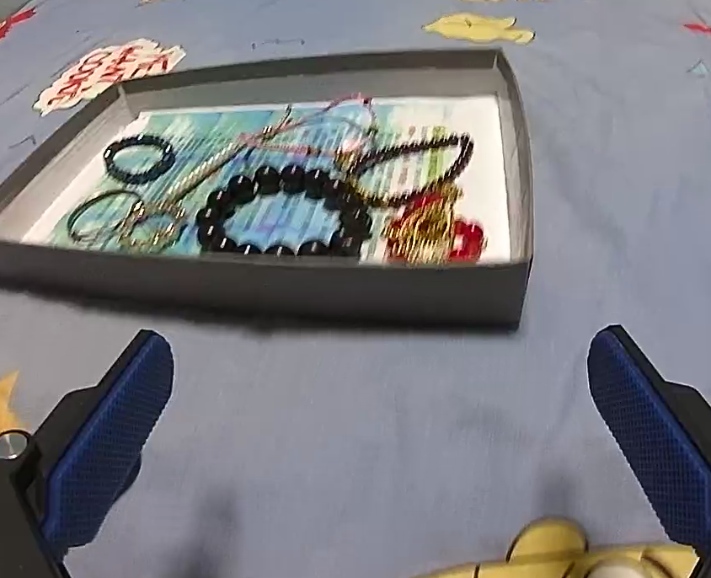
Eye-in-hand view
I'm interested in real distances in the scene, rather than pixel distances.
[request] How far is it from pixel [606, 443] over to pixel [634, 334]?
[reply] About 51 millimetres, straight-line.
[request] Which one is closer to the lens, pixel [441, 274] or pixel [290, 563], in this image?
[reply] Should be pixel [290, 563].
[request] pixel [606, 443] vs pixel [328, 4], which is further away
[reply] I'd go with pixel [328, 4].
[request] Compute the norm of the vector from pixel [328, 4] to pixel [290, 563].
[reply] It comes to 524 millimetres.
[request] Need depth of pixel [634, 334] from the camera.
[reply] It's about 179 millimetres away.
